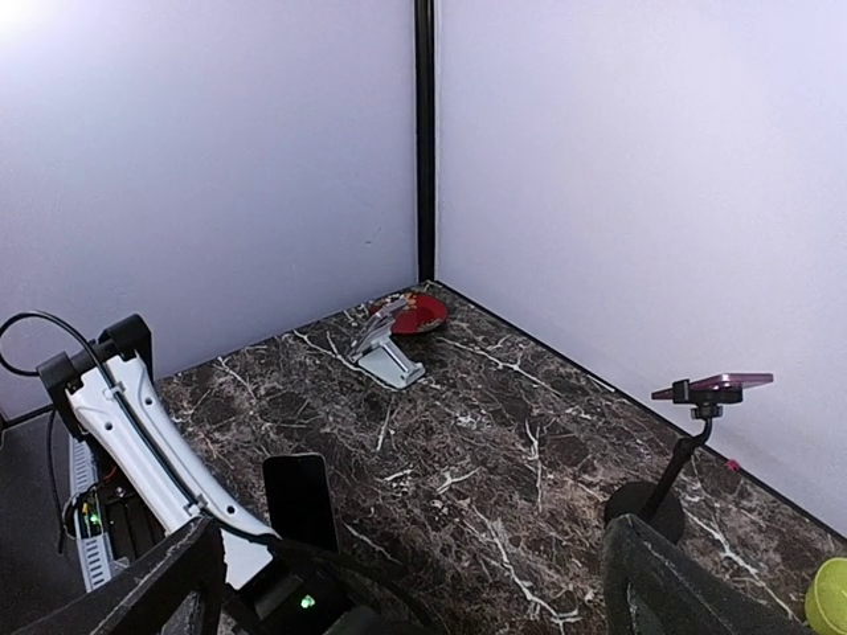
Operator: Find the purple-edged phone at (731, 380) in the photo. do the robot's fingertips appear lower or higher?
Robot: lower
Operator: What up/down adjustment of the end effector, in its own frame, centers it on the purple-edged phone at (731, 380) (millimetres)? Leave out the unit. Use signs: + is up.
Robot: -102
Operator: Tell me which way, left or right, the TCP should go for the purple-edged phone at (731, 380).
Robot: right
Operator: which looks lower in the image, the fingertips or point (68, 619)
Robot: point (68, 619)
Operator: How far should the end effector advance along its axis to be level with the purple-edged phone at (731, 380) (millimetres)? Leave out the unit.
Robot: 210
